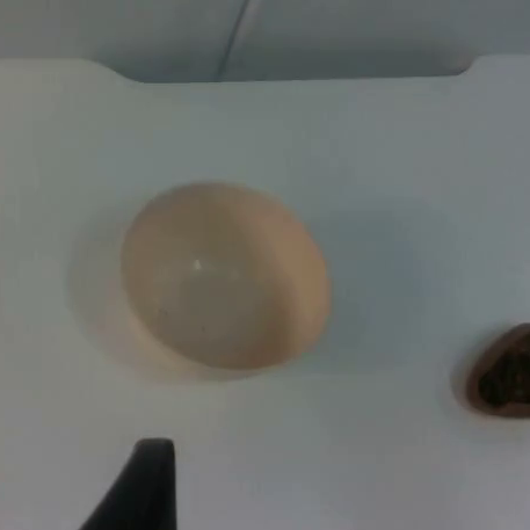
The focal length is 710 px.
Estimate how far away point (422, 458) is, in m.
0.514
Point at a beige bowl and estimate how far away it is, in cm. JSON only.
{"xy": [225, 273], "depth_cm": 54.9}
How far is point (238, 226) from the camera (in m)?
0.532
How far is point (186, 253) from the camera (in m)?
0.540
